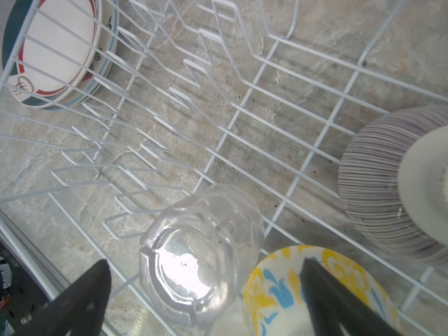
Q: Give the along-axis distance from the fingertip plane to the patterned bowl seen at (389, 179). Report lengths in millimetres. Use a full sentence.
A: Along where the gripper points, the separation between its tips and the patterned bowl seen at (389, 179) is 49 mm.
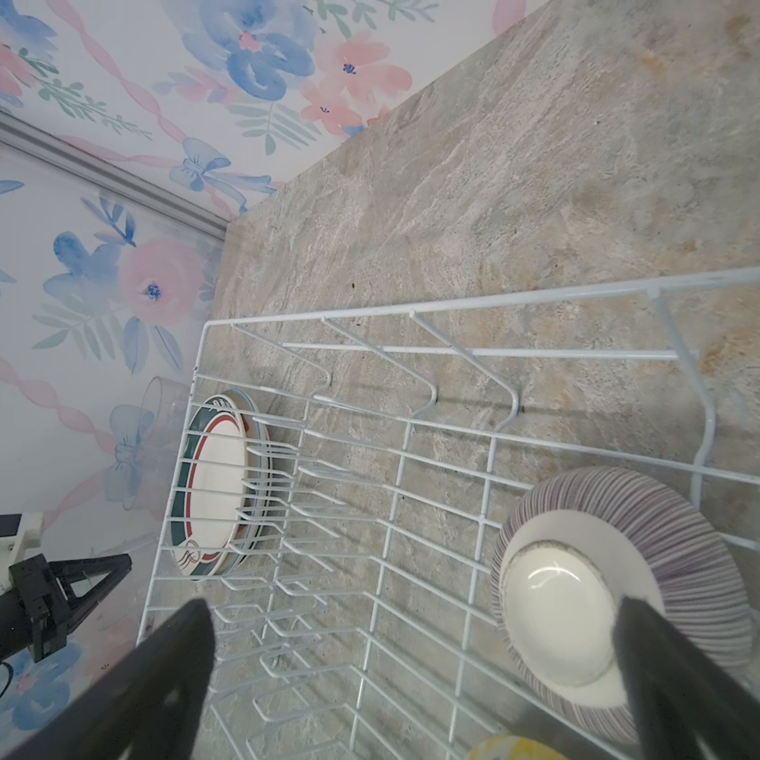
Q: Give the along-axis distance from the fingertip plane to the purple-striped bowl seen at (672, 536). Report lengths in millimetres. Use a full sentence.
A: Along where the gripper points, the separation between its tips and the purple-striped bowl seen at (672, 536) is 62 mm.
